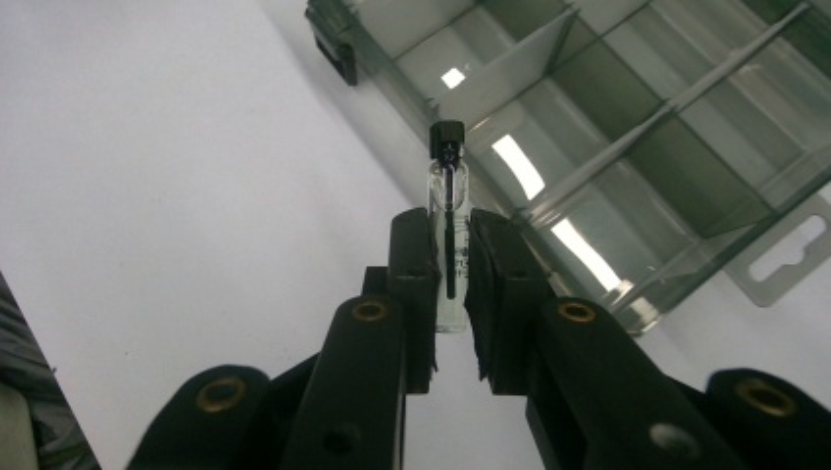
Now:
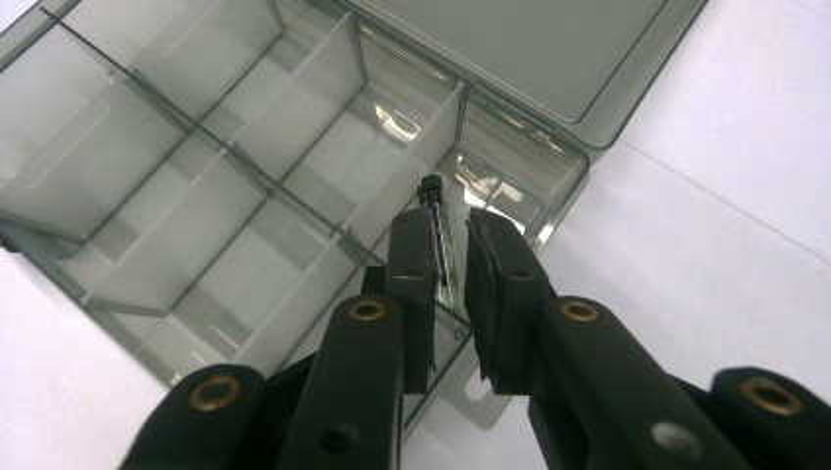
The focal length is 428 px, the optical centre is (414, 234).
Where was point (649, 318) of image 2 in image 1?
out of view
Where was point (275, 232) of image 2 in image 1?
[542, 110]
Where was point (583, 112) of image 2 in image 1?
out of view
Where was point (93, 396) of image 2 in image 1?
[355, 207]
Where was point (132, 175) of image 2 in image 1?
[427, 26]
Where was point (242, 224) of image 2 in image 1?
[513, 96]
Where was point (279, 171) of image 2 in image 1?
[562, 56]
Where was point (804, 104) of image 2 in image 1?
out of view
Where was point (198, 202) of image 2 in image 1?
[524, 54]
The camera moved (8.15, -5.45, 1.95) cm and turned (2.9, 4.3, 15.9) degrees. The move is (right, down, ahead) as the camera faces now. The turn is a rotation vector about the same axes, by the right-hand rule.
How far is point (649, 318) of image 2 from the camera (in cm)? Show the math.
Same point in image 1: out of view, so can't triangulate
Depth: about 16.0 cm
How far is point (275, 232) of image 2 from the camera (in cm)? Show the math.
Same point in image 1: (542, 110)
Lens distortion: small
With the camera's turn undone = (542, 110) rotated by (-2.9, -4.3, -15.9) degrees = (472, 110)
Shift in x = 472 - 275 = 197 px
Pixels from centre = 472 - 414 = 58 px
Depth = (focal length * move right - pixels from centre * move ahead) / shift = (428 * 8.15 - 58 * 1.95) / 197 = (3488.2 - 113.1) / 197 = 3375.1 / 197 = 17.1 cm
